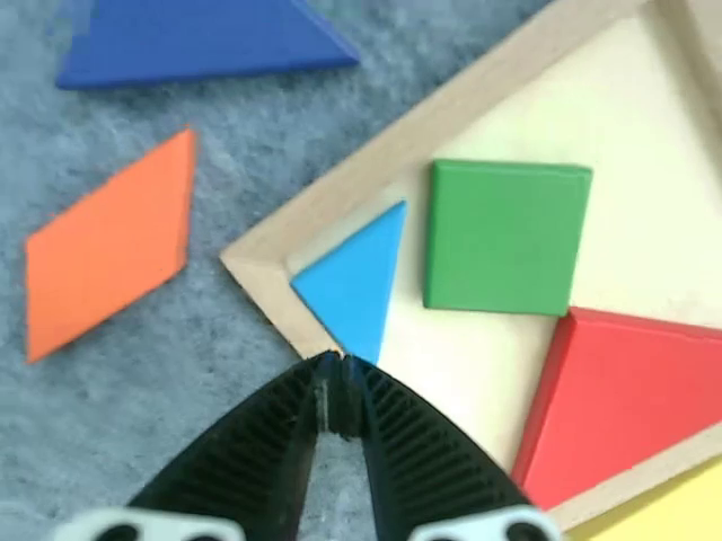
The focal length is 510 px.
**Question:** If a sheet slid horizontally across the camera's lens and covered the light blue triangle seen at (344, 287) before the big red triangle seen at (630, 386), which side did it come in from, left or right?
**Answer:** Left.

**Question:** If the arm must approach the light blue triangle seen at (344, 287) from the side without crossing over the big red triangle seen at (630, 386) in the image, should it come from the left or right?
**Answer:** Left.

